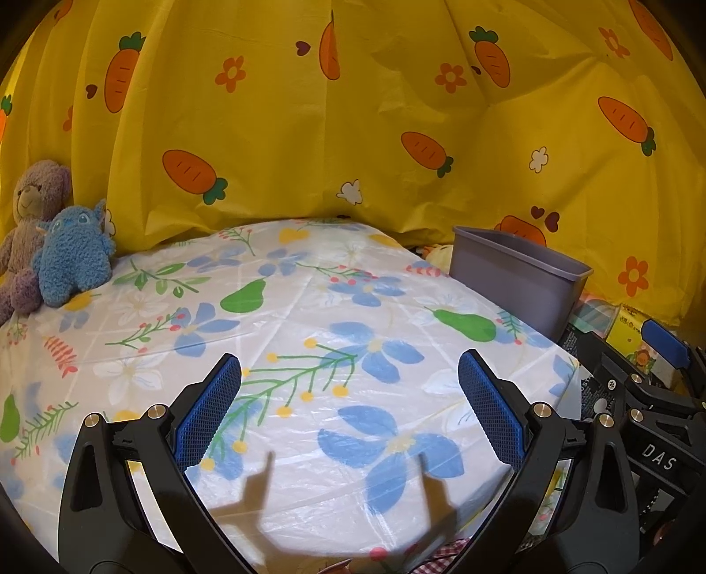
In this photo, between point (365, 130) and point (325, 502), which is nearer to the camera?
point (325, 502)

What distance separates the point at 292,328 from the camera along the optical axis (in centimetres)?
29.4

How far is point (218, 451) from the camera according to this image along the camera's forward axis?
0.151 metres

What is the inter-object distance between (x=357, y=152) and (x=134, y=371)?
54.9cm

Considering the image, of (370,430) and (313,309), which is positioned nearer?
(370,430)

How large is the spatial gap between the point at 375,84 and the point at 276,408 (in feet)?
2.180

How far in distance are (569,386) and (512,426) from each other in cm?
25.6

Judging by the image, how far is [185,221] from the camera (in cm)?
48.4

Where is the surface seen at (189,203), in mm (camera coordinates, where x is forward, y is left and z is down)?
(495, 351, -170)

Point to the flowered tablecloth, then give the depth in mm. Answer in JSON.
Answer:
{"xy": [309, 318], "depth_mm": 312}

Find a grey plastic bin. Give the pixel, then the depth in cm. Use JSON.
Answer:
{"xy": [521, 282], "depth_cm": 31.7}

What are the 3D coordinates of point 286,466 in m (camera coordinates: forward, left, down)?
(0.151, 0.044, 0.129)

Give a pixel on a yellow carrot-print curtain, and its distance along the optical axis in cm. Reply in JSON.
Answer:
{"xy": [353, 110], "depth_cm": 49.5}

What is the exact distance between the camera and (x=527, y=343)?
0.274 metres

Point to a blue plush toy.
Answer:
(73,256)

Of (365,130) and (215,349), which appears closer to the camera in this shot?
(215,349)

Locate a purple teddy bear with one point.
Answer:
(31, 220)

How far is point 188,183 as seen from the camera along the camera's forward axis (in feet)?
1.548

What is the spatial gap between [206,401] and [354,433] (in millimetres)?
140

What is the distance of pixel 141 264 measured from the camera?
0.395 meters

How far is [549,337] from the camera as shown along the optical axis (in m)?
0.293

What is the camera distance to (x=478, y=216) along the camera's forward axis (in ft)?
2.246
